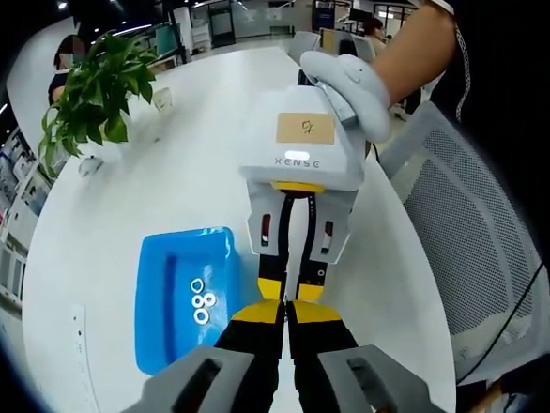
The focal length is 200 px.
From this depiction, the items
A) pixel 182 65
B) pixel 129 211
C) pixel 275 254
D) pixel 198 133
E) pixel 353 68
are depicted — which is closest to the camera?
pixel 353 68

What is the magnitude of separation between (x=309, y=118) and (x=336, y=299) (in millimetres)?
200

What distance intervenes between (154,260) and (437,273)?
414mm

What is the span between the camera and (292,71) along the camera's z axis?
26.23 inches

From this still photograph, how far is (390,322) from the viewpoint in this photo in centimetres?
17.7

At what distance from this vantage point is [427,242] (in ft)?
0.823

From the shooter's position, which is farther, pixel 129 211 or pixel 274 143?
pixel 129 211

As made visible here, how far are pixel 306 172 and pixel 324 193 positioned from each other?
67 millimetres

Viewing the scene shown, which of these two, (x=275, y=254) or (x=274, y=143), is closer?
(x=274, y=143)

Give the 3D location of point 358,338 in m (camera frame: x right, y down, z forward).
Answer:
(0.092, 0.149, 0.173)

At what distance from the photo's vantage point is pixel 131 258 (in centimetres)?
24.9

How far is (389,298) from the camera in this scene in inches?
7.64

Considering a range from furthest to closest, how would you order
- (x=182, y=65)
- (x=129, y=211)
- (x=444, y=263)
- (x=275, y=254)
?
1. (x=182, y=65)
2. (x=129, y=211)
3. (x=444, y=263)
4. (x=275, y=254)

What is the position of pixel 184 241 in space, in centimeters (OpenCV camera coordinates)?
(-10.9, 4.1, 21.7)

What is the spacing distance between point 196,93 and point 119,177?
0.426m

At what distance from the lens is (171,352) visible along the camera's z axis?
0.551 feet

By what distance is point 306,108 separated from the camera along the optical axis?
8.2cm

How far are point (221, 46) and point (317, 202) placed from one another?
21.171 feet

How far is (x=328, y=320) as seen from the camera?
0.253 ft

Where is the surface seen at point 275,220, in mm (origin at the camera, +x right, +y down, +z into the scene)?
(0, 11, 157)

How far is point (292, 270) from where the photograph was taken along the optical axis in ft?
0.752

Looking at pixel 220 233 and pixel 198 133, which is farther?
pixel 198 133

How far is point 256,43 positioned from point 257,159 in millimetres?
5935
